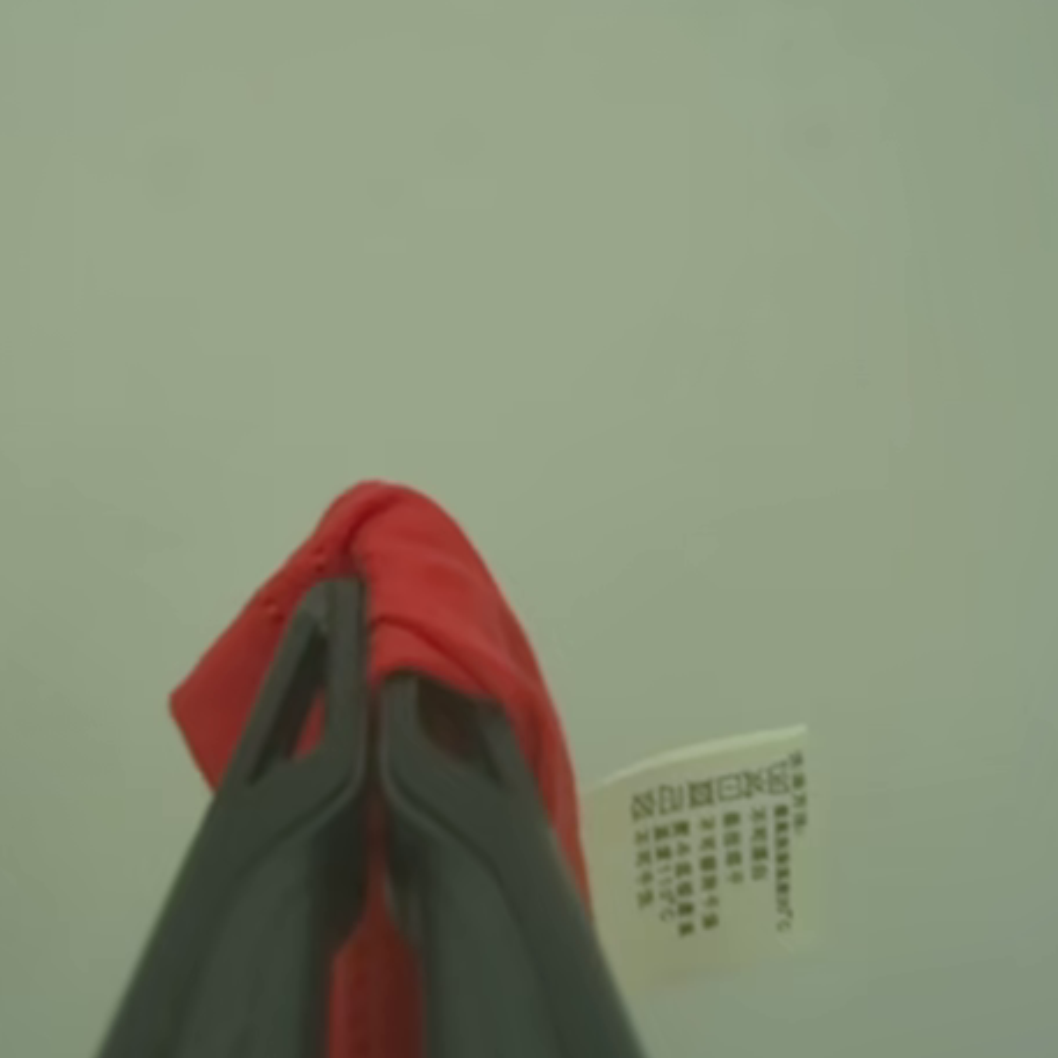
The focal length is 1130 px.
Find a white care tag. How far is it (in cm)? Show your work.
Location: (706, 822)
Edge pixels: (686, 749), (731, 967)
Apparent size = √((731 − 686)² + (967 − 749)²) = 223 px
Physical size ≈ 9.9 cm
Depth = focal length × physical size ÷ apparent size = 1130 × 9.9 ÷ 223 = 50.2 cm
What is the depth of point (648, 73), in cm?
43.7
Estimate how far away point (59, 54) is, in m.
0.546
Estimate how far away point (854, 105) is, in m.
0.409
